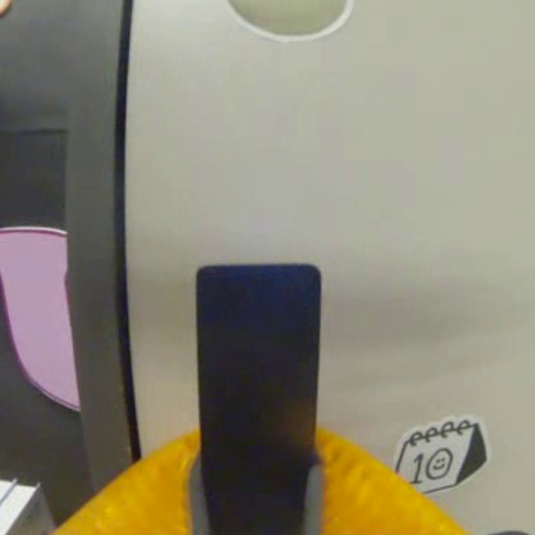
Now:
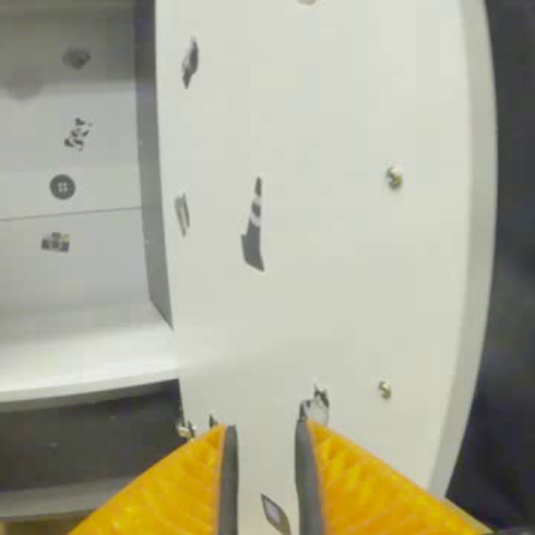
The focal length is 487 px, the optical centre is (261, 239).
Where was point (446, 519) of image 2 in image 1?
on the gripper
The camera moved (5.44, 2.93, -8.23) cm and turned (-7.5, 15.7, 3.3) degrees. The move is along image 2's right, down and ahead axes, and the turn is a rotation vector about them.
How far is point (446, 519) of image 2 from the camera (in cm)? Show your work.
Match in image 1: it moves with the camera, so can't triangulate
Estimated depth ≈ 8.6 cm
